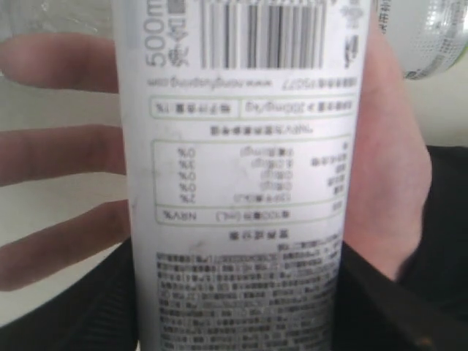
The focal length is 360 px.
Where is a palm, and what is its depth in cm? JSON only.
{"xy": [387, 168], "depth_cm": 14.3}
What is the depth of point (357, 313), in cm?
8.7
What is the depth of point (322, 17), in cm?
7.1
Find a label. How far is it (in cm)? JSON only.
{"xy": [241, 168], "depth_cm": 7.7}
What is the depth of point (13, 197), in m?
0.226
